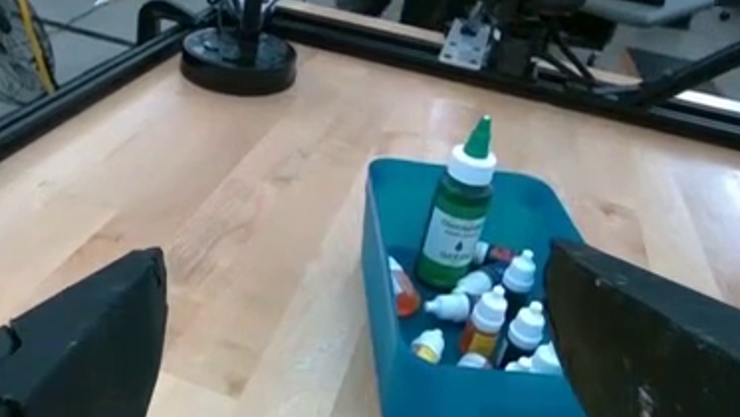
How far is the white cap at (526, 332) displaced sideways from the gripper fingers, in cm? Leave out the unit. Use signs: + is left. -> -11.5
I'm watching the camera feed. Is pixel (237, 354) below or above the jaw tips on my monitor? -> below
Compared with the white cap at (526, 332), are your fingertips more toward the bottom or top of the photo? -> top
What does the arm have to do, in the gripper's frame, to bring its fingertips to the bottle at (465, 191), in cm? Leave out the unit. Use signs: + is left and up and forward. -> [-9.0, -9.6, 24.5]
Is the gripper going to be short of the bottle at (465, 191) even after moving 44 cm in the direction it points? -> no
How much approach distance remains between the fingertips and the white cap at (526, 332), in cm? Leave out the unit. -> 19.2
